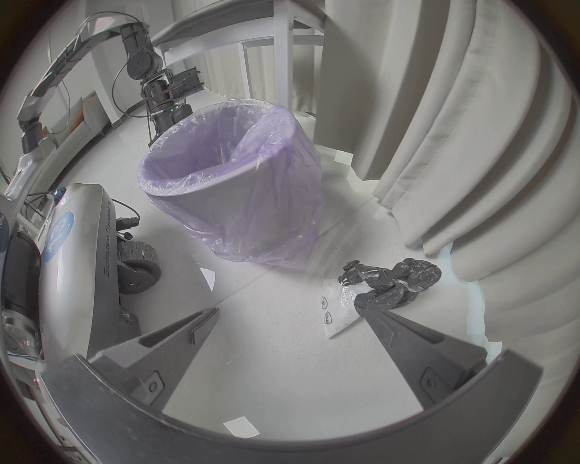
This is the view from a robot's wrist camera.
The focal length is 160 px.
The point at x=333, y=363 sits 24.2 centimetres from the camera.
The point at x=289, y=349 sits 26.0 centimetres from the camera.
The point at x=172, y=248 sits 35.5 centimetres from the camera.
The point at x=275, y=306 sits 30.1 centimetres from the camera.
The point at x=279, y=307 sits 30.0 centimetres from the camera.
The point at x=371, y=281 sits 19.8 centimetres from the camera.
